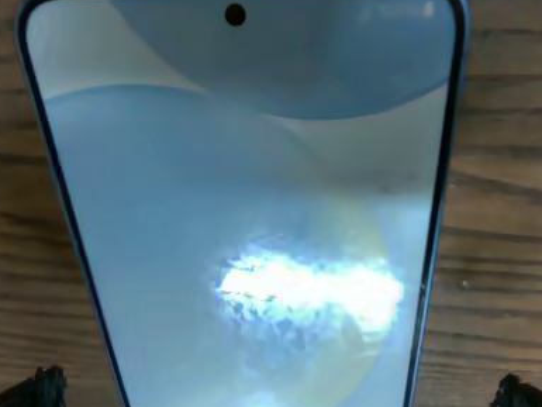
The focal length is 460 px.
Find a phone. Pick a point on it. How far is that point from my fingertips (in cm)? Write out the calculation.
Where the fingertips would meet: pixel (279, 402), depth ~ 9.5 cm
Phone: pixel (247, 106), depth ~ 8.1 cm
Ahead = object depth - fingertip depth = 8.1 - 9.5 = -1.4 cm
Right of the fingertips ~ -0.6 cm
Down from the fingertips ~ -5.8 cm
Distance = sqrt(ahead**2 + right**2 + down**2) = sqrt((-1.4)**2 + (-0.6)**2 + (-5.8)**2) = 6.0 cm
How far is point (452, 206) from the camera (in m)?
0.099
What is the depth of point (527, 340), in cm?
11.8
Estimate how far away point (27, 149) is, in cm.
9.4
